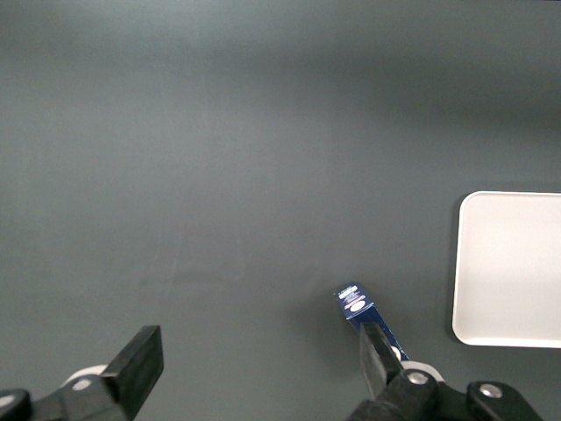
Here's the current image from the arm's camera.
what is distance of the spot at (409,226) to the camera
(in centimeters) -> 57.5 centimetres.
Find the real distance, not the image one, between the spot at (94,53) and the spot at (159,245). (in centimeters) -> 33.2 centimetres.
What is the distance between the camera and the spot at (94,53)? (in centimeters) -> 55.4 centimetres.
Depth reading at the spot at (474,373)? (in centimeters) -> 59.6 centimetres.
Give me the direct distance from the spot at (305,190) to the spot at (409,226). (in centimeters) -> 18.7 centimetres.
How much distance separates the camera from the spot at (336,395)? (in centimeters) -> 60.4 centimetres.
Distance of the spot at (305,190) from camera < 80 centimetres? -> Yes.
